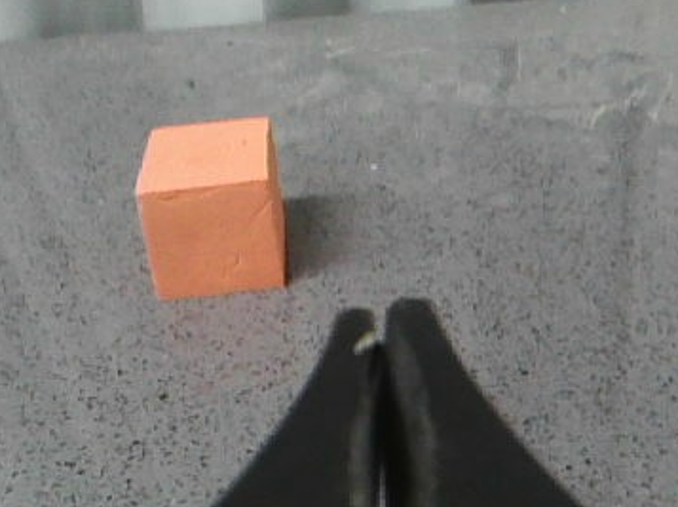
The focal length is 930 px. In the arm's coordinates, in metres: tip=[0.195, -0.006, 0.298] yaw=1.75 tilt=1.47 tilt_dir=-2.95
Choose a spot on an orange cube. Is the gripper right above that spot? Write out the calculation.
Orange cube: at (213, 202)
Going straight down, the gripper lands: below the image
Offset right in the image ≈ -0.092 m
Offset up in the image ≈ 0.267 m
Image right, in the arm's axes = (cos(yaw), sin(yaw)) = (cos(1.75), sin(1.75)) = (-0.178, 0.984)
Image up, in the arm's axes = (-sin(yaw), cos(yaw)) = (-0.984, -0.178)
Move = offset right * image right + offset up * image up = -0.092 * (-0.178, 0.984) + 0.267 * (-0.984, -0.178) = (-0.246, -0.138) m
New position = tip + move = (0.195, -0.006) + (-0.246, -0.138) = (-0.051, -0.144) m
Length of the move = sqrt((-0.246)^2 + (-0.138)^2) = 0.282 m
Lined up (within 0.02 m)? 0.282 >= 0.02, so no
